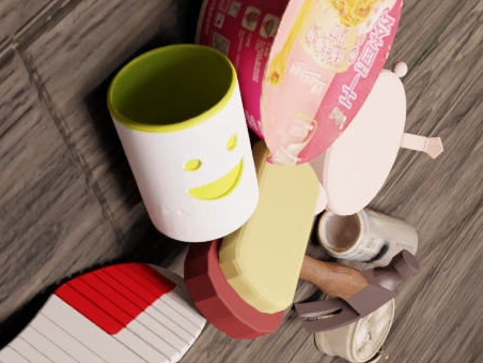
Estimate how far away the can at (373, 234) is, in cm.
96.9
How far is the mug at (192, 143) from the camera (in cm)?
65.0
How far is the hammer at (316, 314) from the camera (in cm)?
83.7
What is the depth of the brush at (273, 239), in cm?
72.3
